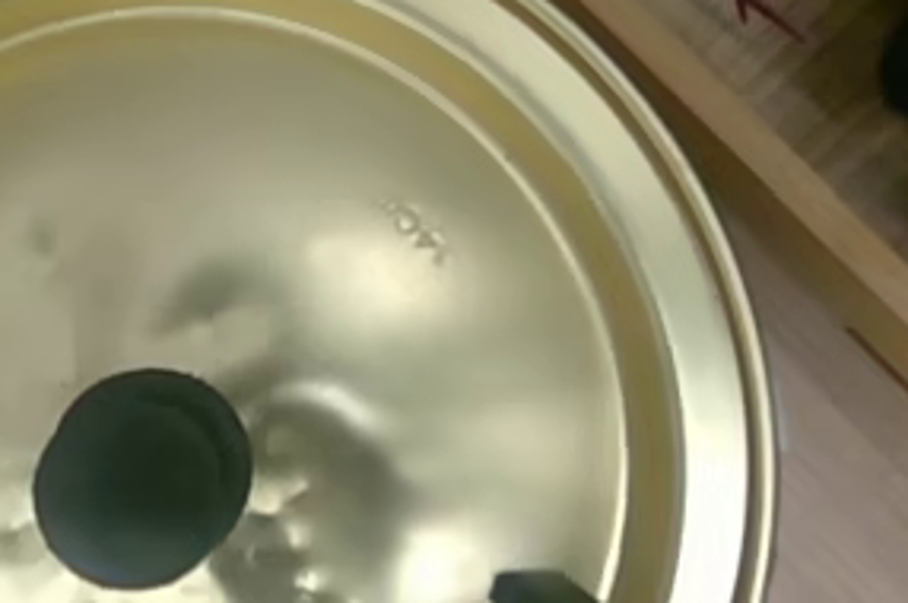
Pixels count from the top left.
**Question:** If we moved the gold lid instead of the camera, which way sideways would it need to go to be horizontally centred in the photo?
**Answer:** right

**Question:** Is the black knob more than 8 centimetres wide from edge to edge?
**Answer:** No

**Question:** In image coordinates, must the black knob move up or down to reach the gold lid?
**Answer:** up

